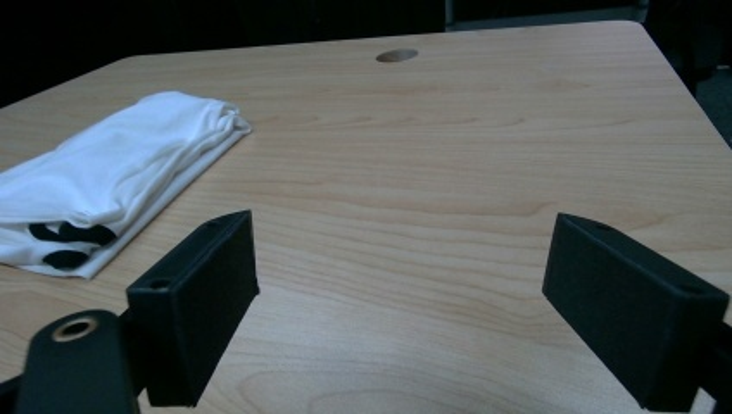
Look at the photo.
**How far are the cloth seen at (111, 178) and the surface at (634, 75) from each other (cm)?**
39.9 centimetres.

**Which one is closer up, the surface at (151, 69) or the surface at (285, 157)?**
The surface at (285, 157).

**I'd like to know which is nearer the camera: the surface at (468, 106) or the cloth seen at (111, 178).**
The cloth seen at (111, 178).

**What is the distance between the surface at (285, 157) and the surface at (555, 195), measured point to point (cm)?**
18.3 centimetres.

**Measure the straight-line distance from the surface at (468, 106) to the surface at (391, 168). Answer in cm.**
10.2 centimetres.

